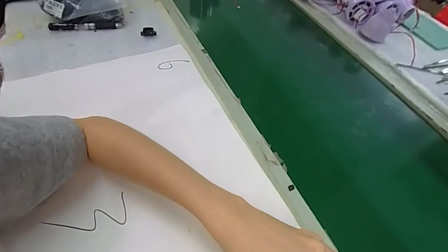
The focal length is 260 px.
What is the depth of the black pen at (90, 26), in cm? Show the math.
Edge pixels: (48, 27), (123, 25)
Actual size across the view ≈ 14.7 cm
Size in pixels = √((123 - 48)² + (27 - 25)²) = 75 px
Distance = focal length × actual size / size in pixels = 260 × 14.7 / 75 = 51.0 cm
